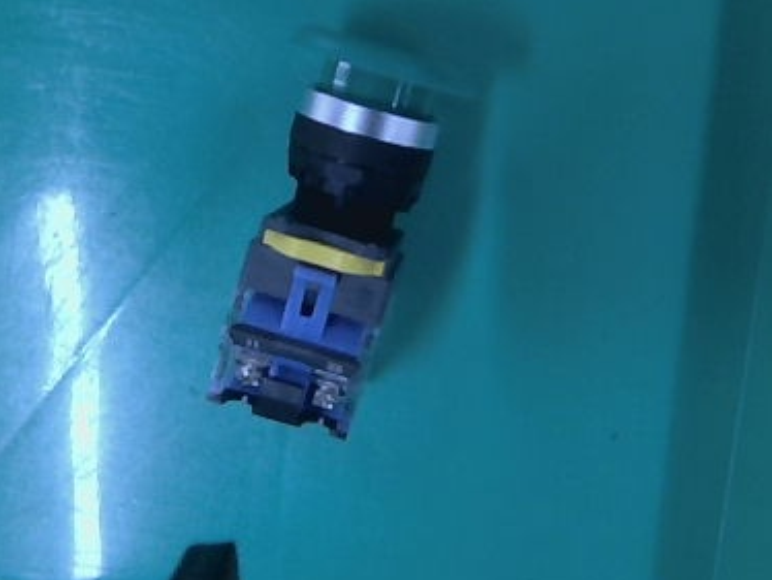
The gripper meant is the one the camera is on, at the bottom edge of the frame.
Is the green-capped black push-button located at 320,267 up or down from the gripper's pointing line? up
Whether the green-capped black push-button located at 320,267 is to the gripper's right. no
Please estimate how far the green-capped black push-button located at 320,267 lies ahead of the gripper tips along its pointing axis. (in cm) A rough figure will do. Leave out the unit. 3
